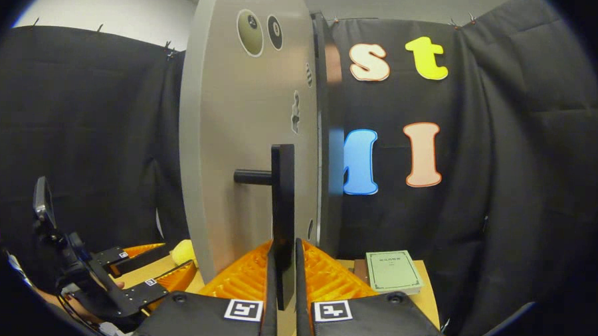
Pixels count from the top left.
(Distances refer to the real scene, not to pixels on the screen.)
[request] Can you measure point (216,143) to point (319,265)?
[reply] Roughly 9.6 centimeters.
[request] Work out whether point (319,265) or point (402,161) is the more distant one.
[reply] I think point (402,161).
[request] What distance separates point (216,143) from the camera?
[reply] It's about 10.6 centimeters away.
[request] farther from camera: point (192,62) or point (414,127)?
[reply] That would be point (414,127).
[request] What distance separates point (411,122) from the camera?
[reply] Roughly 76.4 centimeters.
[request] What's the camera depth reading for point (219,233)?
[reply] Looks like 10.8 centimeters.
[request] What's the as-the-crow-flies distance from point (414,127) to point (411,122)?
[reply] Approximately 2.6 centimeters.
